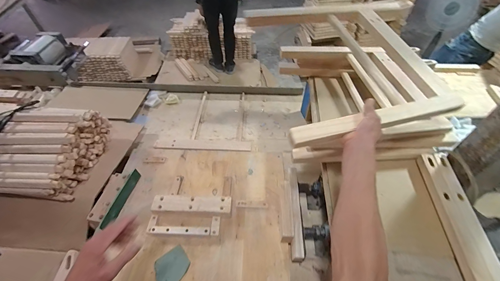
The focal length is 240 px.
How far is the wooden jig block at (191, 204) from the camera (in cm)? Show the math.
Edges: (152, 203), (231, 205)
Actual size ~ 26.2 cm
Size in pixels = sqrt((231 - 152)**2 + (205 - 203)**2) = 79 px
Distance from the camera = focal length * actual size / size in pixels = 240 * 26.2 / 79 = 79.6 cm
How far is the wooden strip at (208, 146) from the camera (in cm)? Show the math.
Edges: (154, 143), (251, 146)
Actual size ~ 41.1 cm
Size in pixels = sqrt((251 - 154)**2 + (146 - 143)**2) = 97 px
Distance from the camera = focal length * actual size / size in pixels = 240 * 41.1 / 97 = 101.7 cm
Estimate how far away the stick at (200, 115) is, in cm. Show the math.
Edges: (205, 91), (192, 139)
Actual size ~ 24.3 cm
Size in pixels = sqrt((205 - 192)**2 + (139 - 91)**2) = 50 px
Distance from the camera = focal length * actual size / size in pixels = 240 * 24.3 / 50 = 116.6 cm
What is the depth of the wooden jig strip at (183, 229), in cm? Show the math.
Edges: (148, 225), (220, 226)
Actual size ~ 22.8 cm
Size in pixels = sqrt((220 - 148)**2 + (226 - 225)**2) = 72 px
Distance from the camera = focal length * actual size / size in pixels = 240 * 22.8 / 72 = 76.0 cm
